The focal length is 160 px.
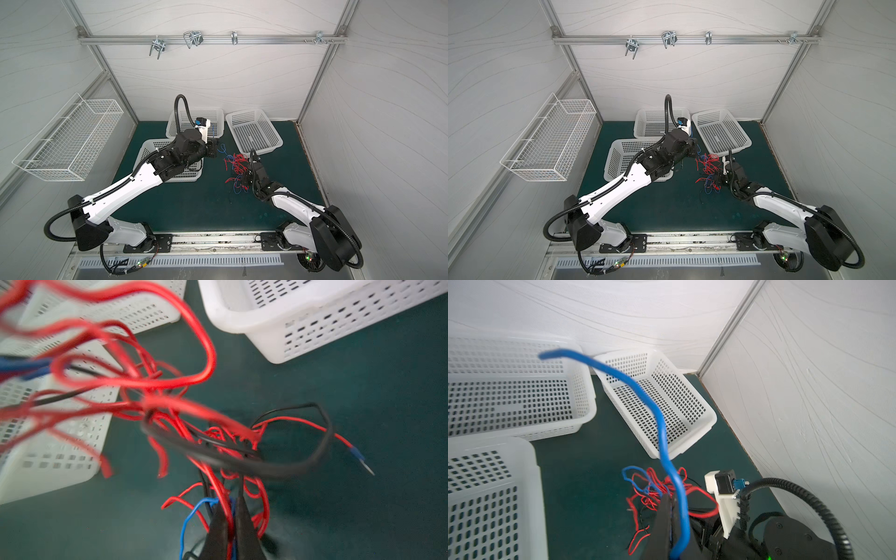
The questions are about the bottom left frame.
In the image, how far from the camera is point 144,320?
0.285m

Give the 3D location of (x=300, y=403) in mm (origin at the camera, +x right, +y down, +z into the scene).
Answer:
(77, -12, 177)

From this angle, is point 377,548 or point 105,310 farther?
point 105,310

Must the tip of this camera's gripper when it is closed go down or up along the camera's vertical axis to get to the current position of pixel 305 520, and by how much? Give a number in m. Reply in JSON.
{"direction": "down", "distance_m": 0.039}

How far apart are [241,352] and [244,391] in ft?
0.197

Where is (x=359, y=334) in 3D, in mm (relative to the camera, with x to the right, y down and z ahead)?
(142, -85, 176)

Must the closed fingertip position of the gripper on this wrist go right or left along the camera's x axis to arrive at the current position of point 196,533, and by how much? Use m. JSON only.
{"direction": "left", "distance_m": 0.038}

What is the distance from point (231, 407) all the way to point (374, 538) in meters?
0.172

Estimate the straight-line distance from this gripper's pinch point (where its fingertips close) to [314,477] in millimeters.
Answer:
98

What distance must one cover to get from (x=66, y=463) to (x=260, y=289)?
358 mm

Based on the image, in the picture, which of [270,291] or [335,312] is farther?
[270,291]

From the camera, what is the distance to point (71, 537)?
23.5cm

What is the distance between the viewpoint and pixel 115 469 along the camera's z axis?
0.804ft

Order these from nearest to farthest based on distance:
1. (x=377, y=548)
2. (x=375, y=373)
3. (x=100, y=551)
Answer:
(x=377, y=548)
(x=375, y=373)
(x=100, y=551)

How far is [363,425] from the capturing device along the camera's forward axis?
150 mm

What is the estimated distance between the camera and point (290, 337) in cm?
13.8

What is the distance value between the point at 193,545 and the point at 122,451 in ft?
0.574

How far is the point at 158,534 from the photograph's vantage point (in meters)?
0.188

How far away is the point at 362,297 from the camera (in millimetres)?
117

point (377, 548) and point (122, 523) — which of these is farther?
point (122, 523)

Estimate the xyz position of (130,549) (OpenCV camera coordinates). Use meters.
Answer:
(-0.127, 0.156, 0.196)

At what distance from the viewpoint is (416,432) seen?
135 millimetres

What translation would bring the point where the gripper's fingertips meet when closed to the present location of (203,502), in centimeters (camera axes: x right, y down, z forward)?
(-3.1, 4.2, 8.3)

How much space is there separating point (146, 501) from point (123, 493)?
46 mm

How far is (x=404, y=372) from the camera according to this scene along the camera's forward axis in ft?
0.494

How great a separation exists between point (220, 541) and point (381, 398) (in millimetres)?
183

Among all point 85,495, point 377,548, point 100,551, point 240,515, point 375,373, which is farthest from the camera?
point 85,495
